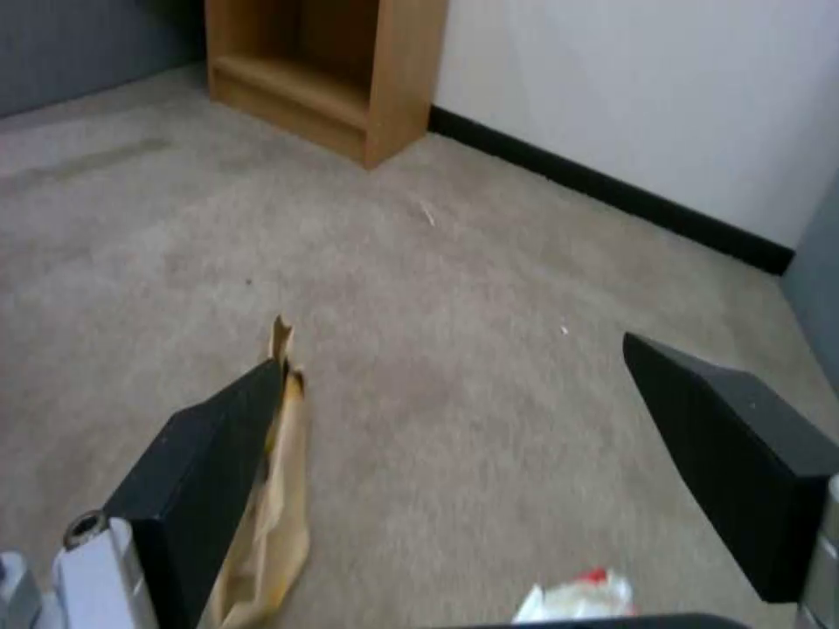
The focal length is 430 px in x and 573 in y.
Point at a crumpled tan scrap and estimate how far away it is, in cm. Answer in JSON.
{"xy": [280, 516], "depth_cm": 29.1}
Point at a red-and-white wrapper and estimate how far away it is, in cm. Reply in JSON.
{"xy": [576, 598], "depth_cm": 30.6}
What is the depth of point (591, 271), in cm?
74.0
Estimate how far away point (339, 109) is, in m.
0.827
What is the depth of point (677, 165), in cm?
91.3
